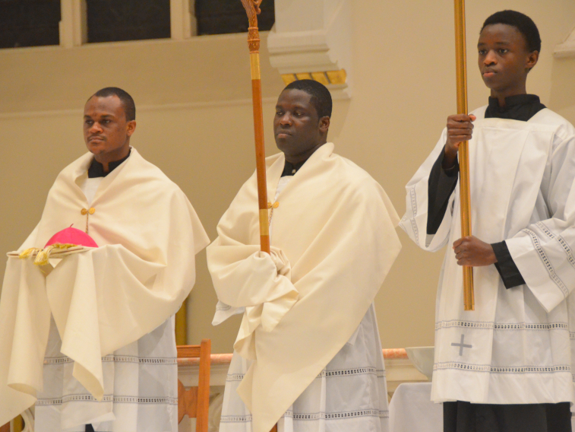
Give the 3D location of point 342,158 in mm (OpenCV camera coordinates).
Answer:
(250, -258, 7740)

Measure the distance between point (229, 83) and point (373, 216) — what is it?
9.44 m

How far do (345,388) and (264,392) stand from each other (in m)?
0.36

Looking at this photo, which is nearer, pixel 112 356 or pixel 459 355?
pixel 459 355

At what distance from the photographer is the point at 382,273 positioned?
23.6 feet

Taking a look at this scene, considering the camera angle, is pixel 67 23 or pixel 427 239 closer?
pixel 427 239

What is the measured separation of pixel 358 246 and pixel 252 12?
1.05 metres

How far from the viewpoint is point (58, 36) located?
17.8 meters

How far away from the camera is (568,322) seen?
21.0ft

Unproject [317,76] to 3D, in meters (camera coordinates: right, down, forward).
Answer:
(0.24, -1.12, 13.85)

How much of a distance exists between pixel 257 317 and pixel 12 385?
49.9 inches

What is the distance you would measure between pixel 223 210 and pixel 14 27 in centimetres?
322

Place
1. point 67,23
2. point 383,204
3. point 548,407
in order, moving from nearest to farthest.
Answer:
point 548,407 → point 383,204 → point 67,23

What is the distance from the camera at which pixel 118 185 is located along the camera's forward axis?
331 inches

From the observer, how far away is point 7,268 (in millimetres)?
7945

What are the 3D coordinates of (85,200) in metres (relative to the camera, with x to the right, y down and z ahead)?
(-0.99, -0.08, 8.39)

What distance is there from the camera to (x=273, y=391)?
22.1 ft

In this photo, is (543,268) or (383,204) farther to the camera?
(383,204)

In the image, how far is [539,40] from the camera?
706 cm

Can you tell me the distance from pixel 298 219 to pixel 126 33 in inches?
415

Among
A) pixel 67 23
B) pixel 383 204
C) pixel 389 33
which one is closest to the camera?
pixel 383 204

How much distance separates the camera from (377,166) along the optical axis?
1445 centimetres

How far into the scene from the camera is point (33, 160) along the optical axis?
56.2 ft
